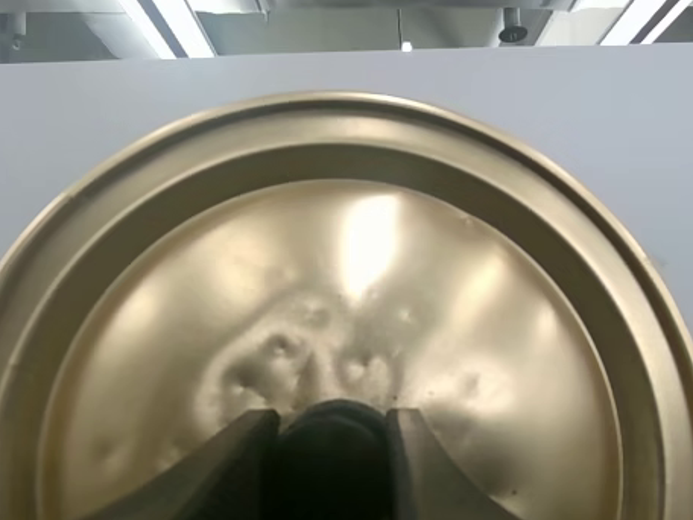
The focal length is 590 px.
Tell me how far into the scene pixel <515, 73> sits, measured from the camera. Use centimeters.
Approx. 45 cm
Tell me whether pixel <5, 47> is closer to the camera than pixel <82, 377>.
No
What distance is there between pixel <60, 470> and the round golden metal lid at <357, 274> (centimeters)?
Approx. 9 cm
How far away does pixel <332, 271> sit from the point where this was shot (centimeters)?
Approx. 16 cm
Tell me the distance from the viewpoint to the round golden metal lid at <357, 274>. Use centimeters.
Approx. 16 cm
Please tell me the depth of pixel <139, 469> as seen from the camera. Use centimeters.
Approx. 15 cm
Need depth of pixel <436, 470> from the camera. Use centimeters.
Approx. 9 cm
What depth would a depth sensor at the camera report for pixel <60, 470> (centimeters)?
Approx. 15 cm
